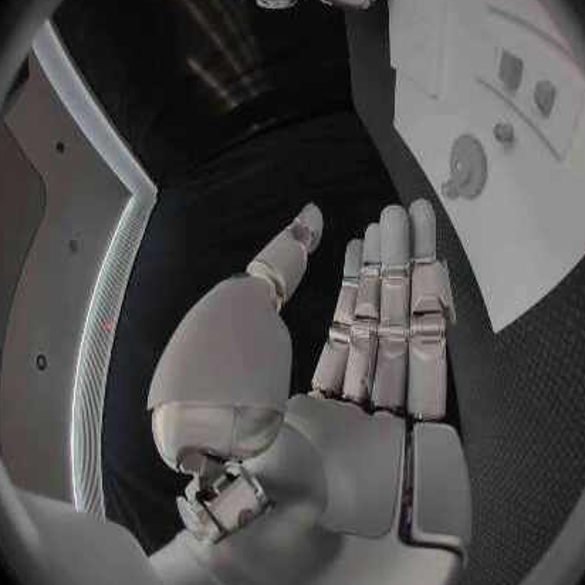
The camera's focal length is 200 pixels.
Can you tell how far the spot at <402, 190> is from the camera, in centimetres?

30.2cm

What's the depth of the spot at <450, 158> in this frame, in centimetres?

14.2cm

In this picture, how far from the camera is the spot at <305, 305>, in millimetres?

582mm

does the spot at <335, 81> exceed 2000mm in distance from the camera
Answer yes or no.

no

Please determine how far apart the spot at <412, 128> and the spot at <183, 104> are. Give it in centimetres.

103.8cm

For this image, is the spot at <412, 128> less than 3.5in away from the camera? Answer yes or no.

no

